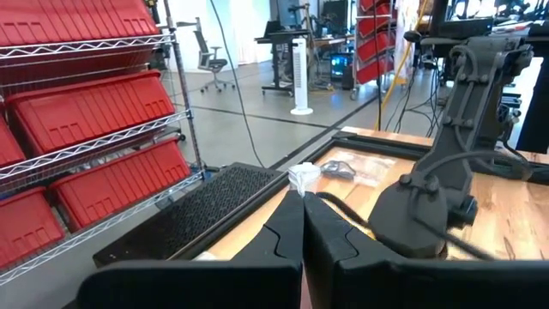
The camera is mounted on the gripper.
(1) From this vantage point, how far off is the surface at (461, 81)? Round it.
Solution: ~35 cm
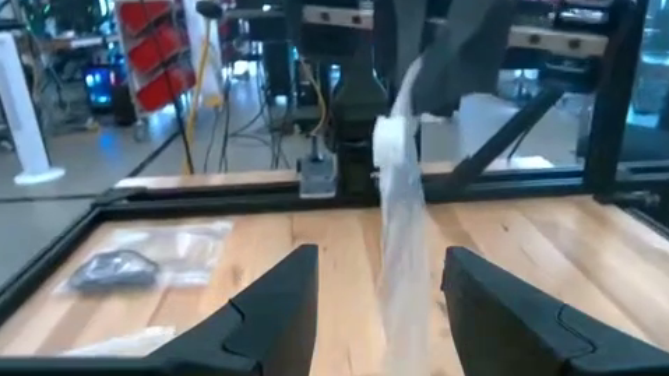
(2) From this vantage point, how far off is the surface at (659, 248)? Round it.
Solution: ~52 cm
